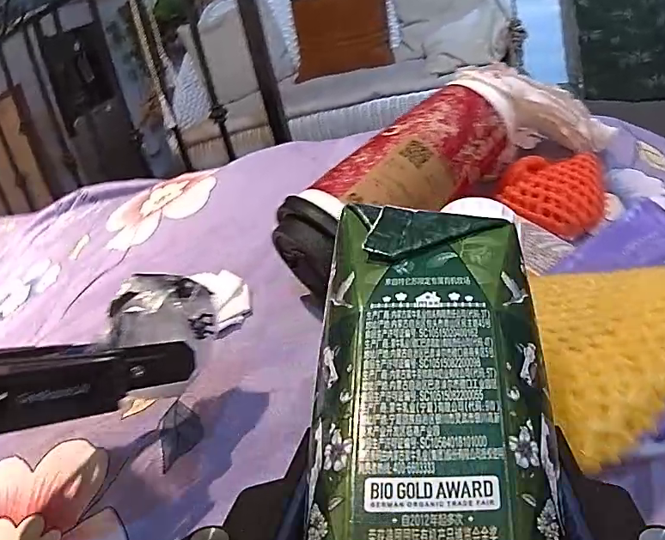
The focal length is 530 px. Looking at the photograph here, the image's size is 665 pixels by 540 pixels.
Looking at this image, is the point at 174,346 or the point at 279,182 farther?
the point at 279,182

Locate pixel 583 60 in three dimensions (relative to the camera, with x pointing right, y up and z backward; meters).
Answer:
(1.024, 0.924, -1.956)

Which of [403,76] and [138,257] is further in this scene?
[403,76]

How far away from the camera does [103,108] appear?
167.7 cm

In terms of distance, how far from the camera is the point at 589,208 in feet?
1.04

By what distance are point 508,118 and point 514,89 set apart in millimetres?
22

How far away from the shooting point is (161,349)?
214mm

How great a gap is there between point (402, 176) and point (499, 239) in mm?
198

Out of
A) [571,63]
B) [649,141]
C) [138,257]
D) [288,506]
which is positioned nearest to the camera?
[288,506]

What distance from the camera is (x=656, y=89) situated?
1867 millimetres

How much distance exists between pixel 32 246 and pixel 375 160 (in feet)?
1.85

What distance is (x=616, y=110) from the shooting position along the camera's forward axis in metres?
1.88

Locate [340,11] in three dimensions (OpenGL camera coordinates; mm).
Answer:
(-7, 956, -1805)

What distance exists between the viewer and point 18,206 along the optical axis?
1.28 meters

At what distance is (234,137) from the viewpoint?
1573 mm

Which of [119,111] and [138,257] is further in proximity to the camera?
[119,111]

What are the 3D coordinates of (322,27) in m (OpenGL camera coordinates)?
(-0.069, 0.905, -1.848)

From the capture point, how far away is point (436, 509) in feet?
0.27

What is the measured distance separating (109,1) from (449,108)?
236.2 cm

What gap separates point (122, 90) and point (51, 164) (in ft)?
2.56

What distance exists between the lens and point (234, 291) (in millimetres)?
387

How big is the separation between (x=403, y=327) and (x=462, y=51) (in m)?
1.52

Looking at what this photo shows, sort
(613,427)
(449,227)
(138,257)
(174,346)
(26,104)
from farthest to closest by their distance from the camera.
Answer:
(26,104), (138,257), (174,346), (613,427), (449,227)
